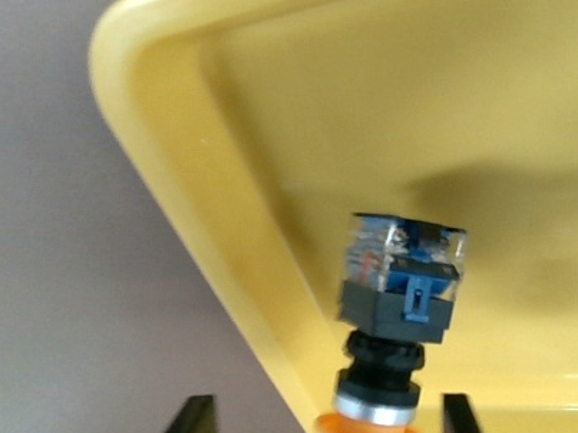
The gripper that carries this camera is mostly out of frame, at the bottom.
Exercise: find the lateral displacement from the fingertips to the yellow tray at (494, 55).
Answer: 5.2 centimetres right
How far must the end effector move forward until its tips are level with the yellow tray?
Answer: 2.3 centimetres
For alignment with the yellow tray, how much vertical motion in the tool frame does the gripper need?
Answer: 10.8 centimetres up
